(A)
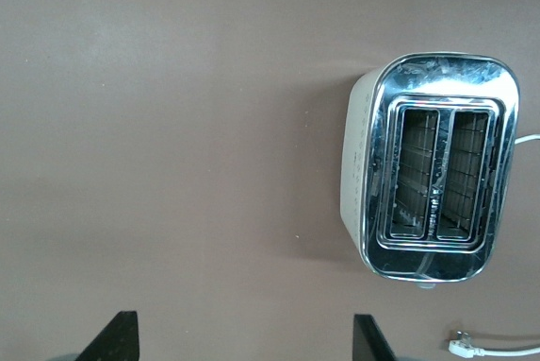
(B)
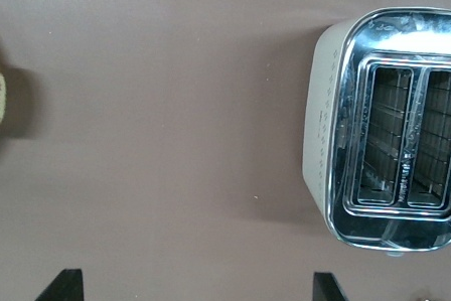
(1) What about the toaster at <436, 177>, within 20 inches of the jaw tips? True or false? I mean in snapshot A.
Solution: true
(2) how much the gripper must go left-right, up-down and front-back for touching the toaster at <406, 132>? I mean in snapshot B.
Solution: 7.6 inches to the right, then 1.6 inches up, then 9.1 inches forward
